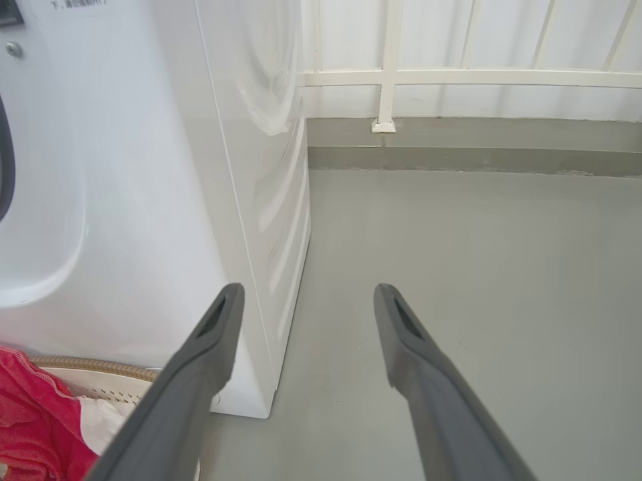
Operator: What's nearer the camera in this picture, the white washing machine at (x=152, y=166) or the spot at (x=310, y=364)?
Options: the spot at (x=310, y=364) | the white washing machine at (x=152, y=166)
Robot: the white washing machine at (x=152, y=166)
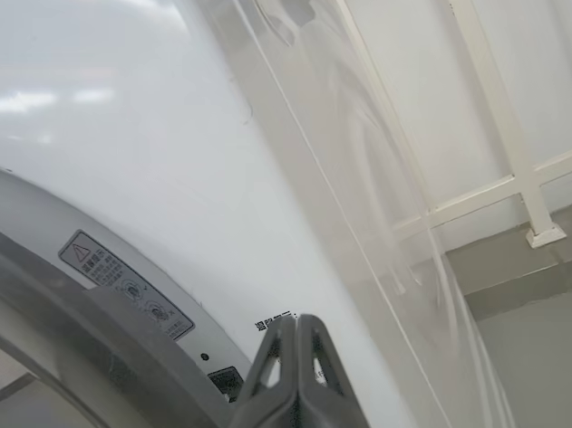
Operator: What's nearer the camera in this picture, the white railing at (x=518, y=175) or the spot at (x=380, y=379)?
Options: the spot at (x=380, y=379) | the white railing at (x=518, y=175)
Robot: the spot at (x=380, y=379)
